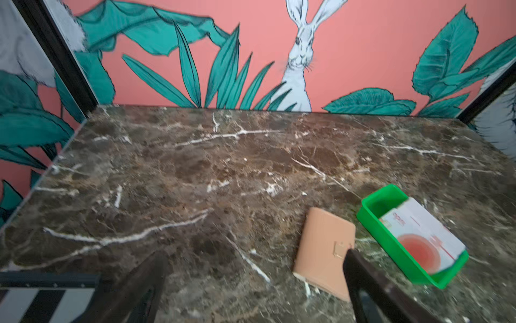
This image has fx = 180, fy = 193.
Which direction, left or right, would a camera pan that heads toward the green tray at (387,197)?
Right
If you cut the picture in two and binned the half without the part of the green tray at (387,197), which half, left or right, did you bin?
Left
